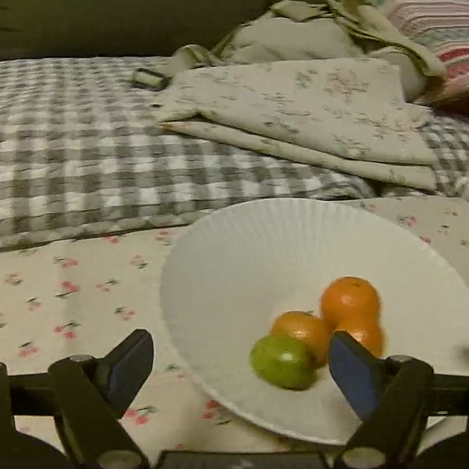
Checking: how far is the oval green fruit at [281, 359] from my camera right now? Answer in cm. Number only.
21.0
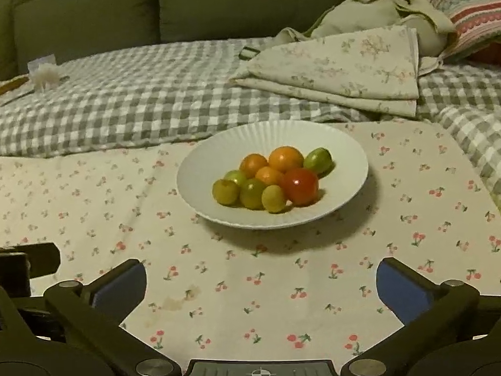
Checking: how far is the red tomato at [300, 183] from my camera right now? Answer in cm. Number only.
35.8
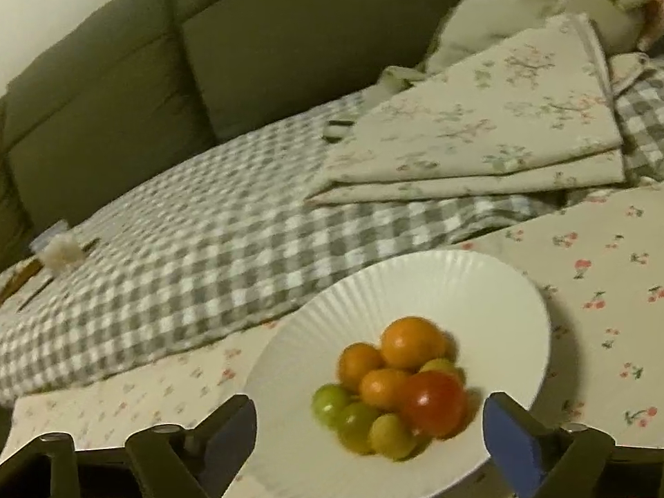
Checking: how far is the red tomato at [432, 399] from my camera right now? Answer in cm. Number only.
27.3
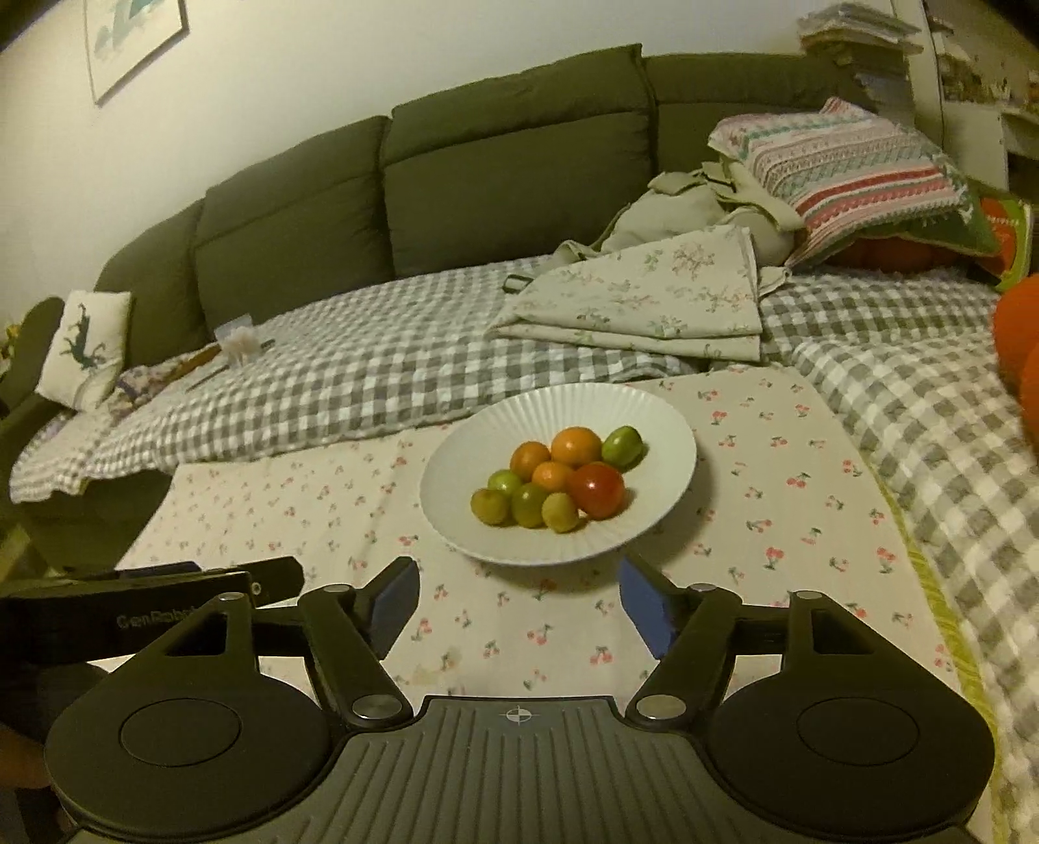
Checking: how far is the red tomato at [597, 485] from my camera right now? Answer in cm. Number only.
32.2
